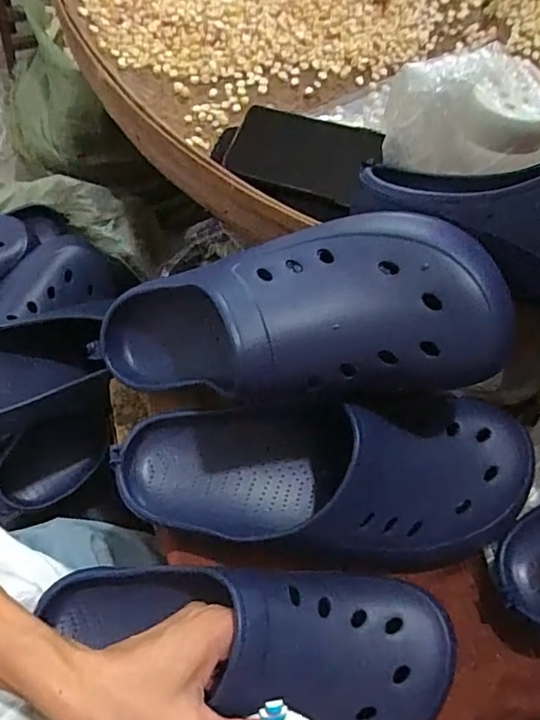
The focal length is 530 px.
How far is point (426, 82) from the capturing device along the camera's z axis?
36.9cm

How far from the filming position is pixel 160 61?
58.6 cm

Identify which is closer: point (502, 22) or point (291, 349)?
point (291, 349)

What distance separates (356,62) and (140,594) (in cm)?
56.7

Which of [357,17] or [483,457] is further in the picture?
[357,17]

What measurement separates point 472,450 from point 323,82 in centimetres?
42.7

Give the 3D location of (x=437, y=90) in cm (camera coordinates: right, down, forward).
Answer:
(11.9, -19.1, 37.3)

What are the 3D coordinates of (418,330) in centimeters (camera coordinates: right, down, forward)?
(8.6, -1.7, 30.2)

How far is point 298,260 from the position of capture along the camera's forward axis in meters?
0.32

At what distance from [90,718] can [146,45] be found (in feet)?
2.07

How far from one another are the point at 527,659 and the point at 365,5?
2.201ft

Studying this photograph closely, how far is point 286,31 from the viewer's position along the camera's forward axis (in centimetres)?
59.1

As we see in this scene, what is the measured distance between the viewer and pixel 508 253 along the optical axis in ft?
1.08

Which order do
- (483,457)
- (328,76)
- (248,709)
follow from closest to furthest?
(248,709) → (483,457) → (328,76)

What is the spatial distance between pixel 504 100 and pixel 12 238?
1.703 feet

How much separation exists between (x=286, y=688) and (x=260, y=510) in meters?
0.12

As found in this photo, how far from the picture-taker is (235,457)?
1.300ft

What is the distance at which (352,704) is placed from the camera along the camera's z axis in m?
0.30

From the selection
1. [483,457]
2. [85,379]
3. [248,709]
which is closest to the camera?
[248,709]

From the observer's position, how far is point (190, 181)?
43.0 centimetres

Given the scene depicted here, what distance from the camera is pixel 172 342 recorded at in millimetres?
419

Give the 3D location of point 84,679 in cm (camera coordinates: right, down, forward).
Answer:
(-9.3, 15.9, 26.2)

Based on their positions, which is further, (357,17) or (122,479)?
(357,17)
